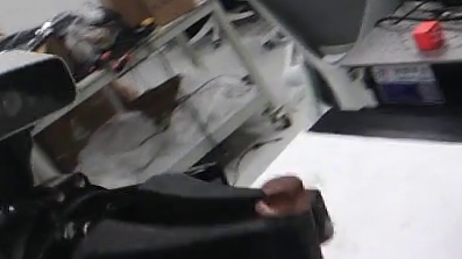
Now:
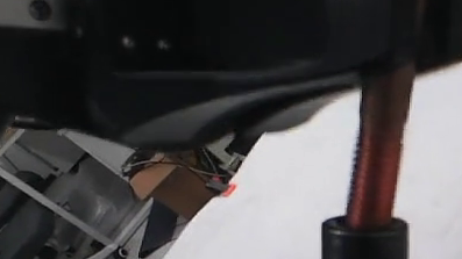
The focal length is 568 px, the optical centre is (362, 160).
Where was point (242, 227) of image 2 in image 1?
out of view
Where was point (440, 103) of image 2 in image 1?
out of view
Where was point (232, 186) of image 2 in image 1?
hidden
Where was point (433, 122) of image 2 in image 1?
out of view
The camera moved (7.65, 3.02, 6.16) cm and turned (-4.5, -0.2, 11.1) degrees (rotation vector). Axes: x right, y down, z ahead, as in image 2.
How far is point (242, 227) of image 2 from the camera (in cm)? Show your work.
Same point in image 1: out of view, so can't triangulate
Estimated depth ≈ 59.8 cm
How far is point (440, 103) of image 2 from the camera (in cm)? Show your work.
Same point in image 1: out of view, so can't triangulate
Estimated depth ≈ 52.4 cm
